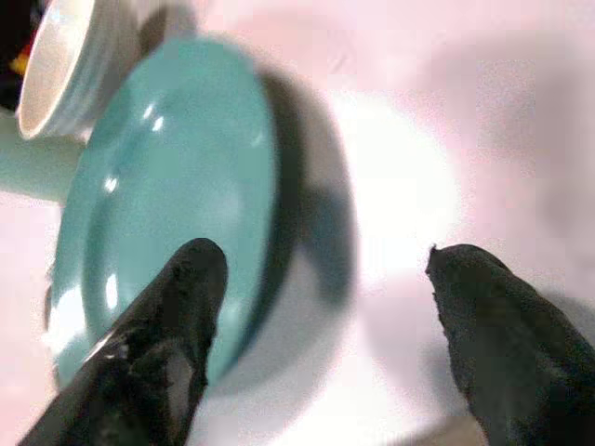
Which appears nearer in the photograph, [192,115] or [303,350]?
[303,350]

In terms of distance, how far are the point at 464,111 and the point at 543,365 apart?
0.089m

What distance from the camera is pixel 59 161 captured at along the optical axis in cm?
32.7

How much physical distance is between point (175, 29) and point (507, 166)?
0.824 feet

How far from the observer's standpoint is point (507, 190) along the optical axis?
0.112 metres

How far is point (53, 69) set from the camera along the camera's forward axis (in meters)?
0.333

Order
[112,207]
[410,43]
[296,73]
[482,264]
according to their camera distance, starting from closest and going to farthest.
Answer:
[482,264]
[410,43]
[296,73]
[112,207]

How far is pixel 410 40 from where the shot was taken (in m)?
0.144

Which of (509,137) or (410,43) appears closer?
(509,137)

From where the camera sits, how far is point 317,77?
0.172 m

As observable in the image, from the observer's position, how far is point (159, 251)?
22.9cm

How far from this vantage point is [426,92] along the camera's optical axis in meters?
0.135

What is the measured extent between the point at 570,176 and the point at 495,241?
26 mm

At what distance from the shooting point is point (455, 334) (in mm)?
86

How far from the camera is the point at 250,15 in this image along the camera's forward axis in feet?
0.712

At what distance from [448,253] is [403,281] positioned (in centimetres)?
4.1

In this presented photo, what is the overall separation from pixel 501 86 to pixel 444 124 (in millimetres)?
20

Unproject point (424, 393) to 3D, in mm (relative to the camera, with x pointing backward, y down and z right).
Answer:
(-117, 55, 39)

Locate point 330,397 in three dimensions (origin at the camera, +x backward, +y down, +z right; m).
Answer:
(-0.139, 0.066, 0.012)

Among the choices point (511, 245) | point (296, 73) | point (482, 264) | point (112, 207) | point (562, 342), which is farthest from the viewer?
point (112, 207)

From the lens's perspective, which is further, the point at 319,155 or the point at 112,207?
the point at 112,207

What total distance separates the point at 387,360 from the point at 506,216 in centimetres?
6.0

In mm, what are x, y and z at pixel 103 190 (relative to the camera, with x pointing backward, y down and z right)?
(-274, -20, -142)
